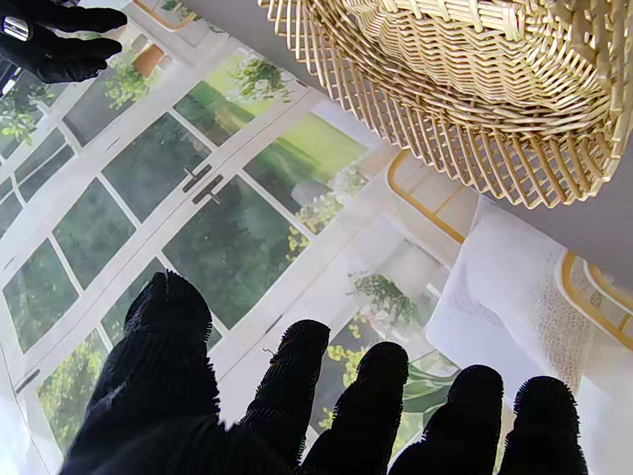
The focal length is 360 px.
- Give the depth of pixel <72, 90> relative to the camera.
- 0.898m, roughly.
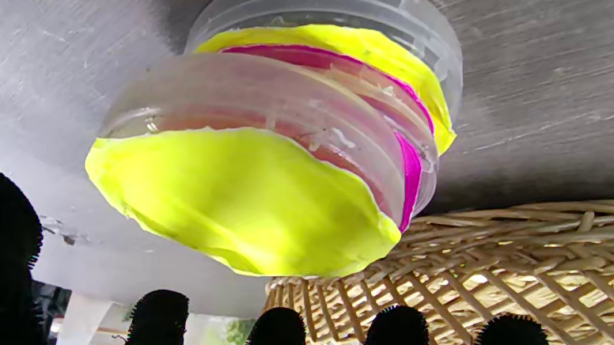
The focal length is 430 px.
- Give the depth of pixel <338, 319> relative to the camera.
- 0.232m, roughly.
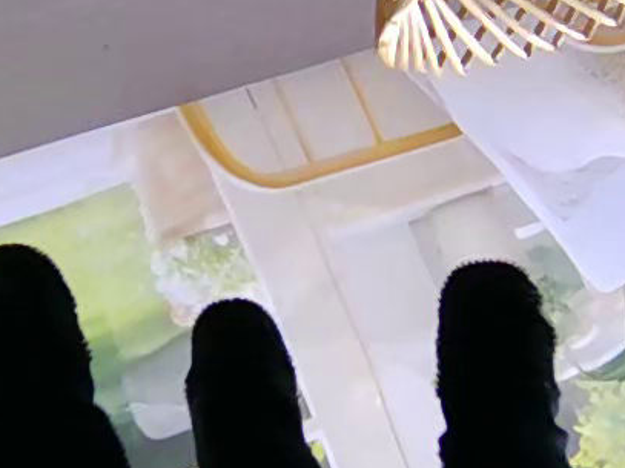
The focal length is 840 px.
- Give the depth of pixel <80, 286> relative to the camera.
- 0.485m, roughly.
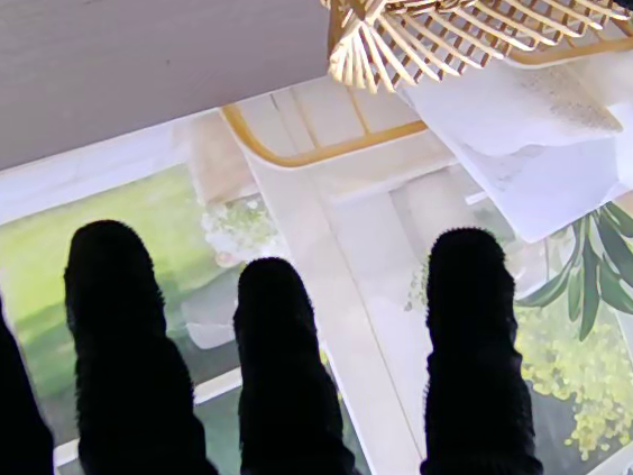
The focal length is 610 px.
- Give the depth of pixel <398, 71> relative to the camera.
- 0.316m, roughly.
